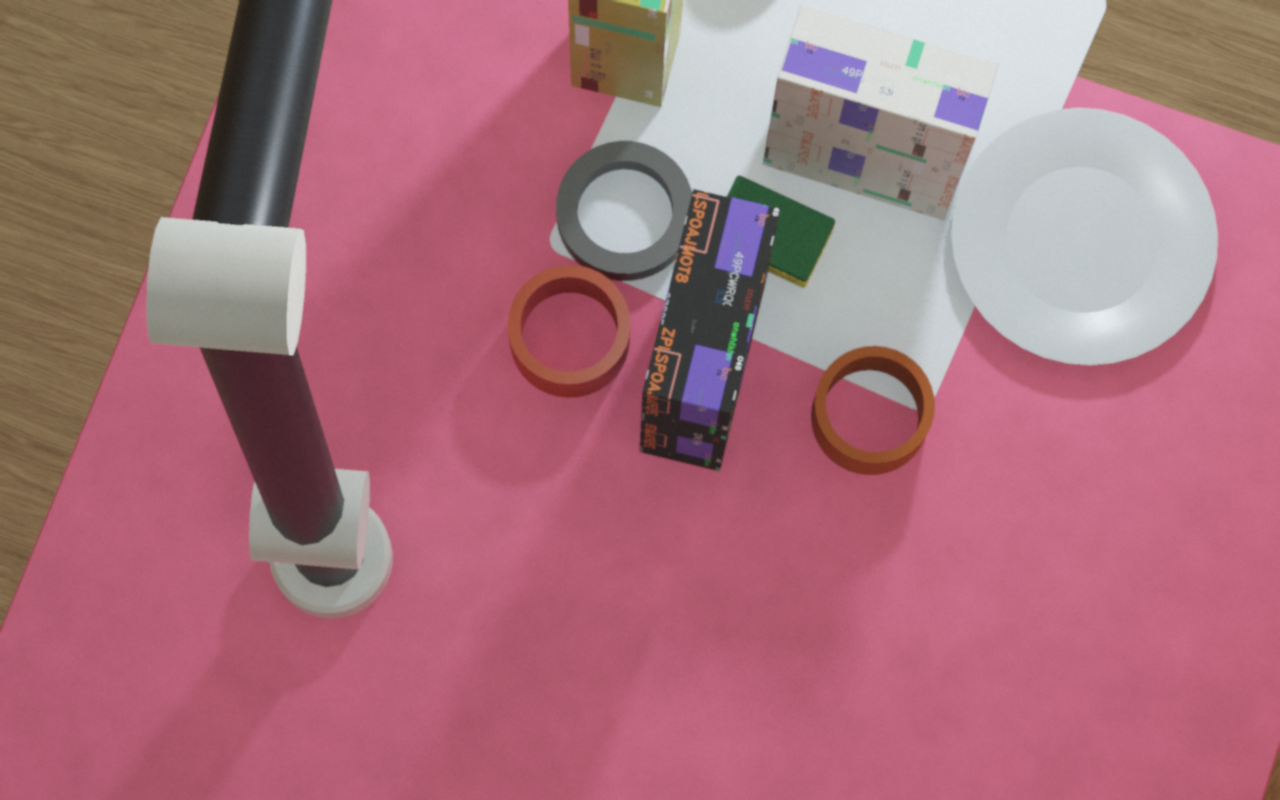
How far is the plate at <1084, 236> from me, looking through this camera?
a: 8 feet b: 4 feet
a
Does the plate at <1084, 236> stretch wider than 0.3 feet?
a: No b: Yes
b
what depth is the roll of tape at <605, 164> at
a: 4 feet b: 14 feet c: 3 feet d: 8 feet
d
